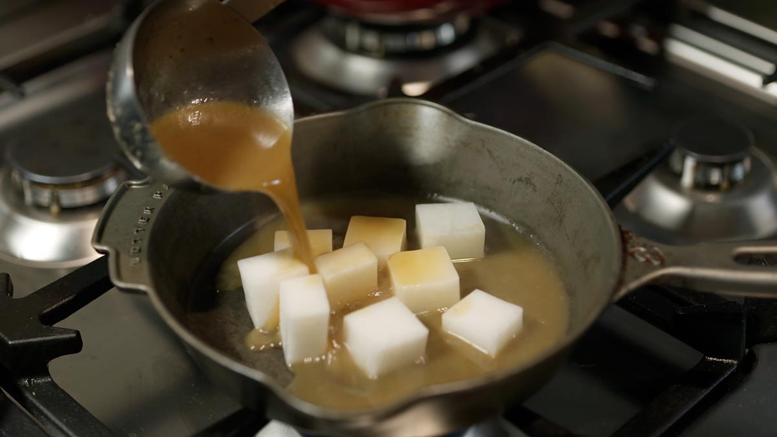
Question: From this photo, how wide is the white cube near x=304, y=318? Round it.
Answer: 0.02 m

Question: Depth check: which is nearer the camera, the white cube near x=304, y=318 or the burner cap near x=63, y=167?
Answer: The white cube

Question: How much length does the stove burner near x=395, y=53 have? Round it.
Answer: 0.14 m

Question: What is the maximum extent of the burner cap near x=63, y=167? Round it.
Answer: 0.06 m

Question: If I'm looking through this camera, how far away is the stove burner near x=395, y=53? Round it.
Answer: 0.79 m

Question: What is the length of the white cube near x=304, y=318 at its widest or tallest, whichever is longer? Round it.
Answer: 0.04 m

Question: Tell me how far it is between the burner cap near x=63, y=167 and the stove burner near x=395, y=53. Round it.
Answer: 0.22 m

